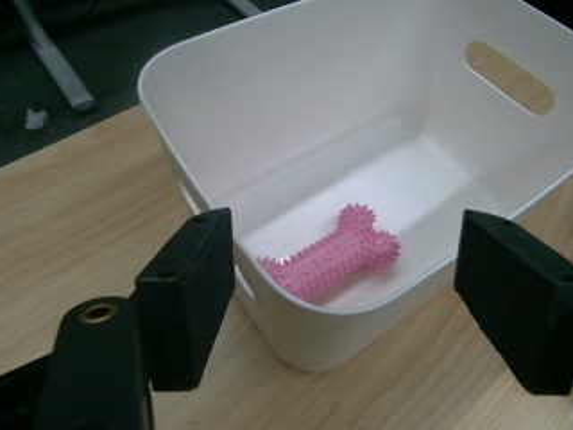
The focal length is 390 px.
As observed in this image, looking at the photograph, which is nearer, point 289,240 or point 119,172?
point 289,240

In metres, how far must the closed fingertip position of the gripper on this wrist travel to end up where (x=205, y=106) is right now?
0.178

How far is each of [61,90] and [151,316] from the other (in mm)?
1494

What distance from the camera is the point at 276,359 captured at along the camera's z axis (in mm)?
271

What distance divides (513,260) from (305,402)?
0.217 metres

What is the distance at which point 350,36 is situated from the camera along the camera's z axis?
0.291 m

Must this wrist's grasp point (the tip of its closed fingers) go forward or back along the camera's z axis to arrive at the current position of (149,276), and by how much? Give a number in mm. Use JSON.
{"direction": "back", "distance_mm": 43}

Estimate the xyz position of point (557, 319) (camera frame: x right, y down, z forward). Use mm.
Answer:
(48, 18, 65)

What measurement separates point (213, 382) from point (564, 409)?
242mm

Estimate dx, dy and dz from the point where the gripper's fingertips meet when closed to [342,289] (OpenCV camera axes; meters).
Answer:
(0.027, 0.049, 0.181)

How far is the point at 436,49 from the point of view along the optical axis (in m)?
0.329

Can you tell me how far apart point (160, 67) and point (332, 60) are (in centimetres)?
13.7

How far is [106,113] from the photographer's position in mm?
1298

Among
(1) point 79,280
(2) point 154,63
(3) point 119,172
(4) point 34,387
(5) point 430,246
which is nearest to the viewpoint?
(4) point 34,387

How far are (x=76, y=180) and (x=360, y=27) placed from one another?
0.270 metres

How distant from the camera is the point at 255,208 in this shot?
329 mm

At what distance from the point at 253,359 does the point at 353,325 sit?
13.6 centimetres

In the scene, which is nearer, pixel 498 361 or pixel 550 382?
pixel 550 382

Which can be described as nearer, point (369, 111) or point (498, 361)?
point (498, 361)

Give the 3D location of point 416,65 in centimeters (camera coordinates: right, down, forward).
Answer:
(11.7, -13.5, 34.4)

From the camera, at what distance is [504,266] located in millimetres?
78

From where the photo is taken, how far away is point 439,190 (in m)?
0.348

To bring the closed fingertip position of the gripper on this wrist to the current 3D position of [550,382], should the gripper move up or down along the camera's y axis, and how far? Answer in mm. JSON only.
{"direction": "down", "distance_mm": 24}

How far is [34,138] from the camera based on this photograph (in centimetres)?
123.6

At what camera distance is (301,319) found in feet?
0.503

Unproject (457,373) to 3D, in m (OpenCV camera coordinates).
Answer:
(0.122, 0.113, 0.268)

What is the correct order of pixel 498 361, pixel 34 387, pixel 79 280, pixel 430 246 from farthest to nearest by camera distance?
pixel 430 246, pixel 79 280, pixel 498 361, pixel 34 387
